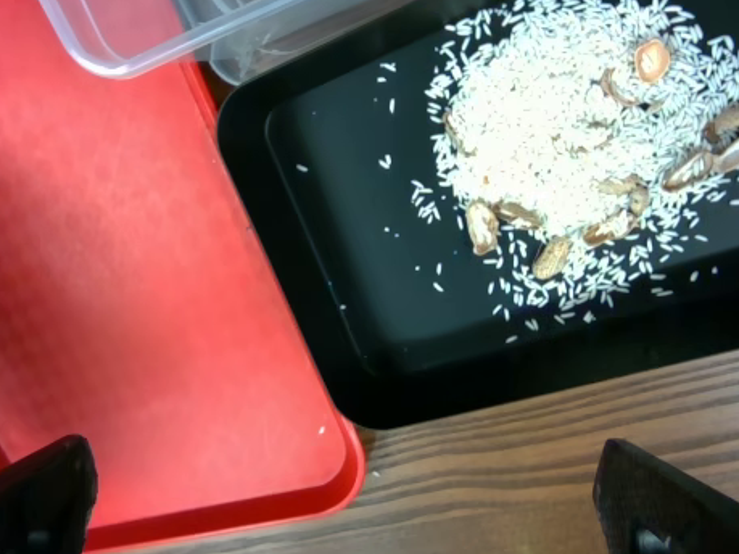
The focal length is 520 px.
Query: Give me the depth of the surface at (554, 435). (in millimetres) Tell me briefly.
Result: The z-distance from the camera to the surface at (554, 435) is 303 millimetres.
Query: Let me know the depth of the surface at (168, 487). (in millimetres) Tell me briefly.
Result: Looking through the camera, the surface at (168, 487) is about 368 millimetres away.
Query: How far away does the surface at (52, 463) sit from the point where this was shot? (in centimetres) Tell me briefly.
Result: The depth of the surface at (52, 463) is 8.0 centimetres.
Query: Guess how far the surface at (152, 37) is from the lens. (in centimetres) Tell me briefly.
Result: The surface at (152, 37) is at a depth of 20.2 centimetres.
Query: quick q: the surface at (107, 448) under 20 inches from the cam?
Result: Yes
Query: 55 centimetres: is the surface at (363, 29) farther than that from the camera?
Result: No
